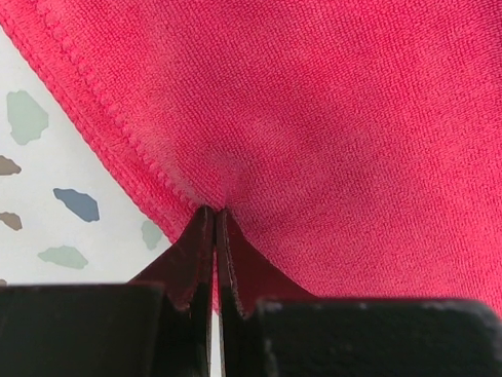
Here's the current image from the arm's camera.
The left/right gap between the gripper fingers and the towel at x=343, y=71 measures 0.040m to the right.
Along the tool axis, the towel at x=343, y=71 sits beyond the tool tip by 0.021m.
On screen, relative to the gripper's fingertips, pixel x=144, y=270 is lower.
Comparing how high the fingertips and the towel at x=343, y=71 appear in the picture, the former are lower.
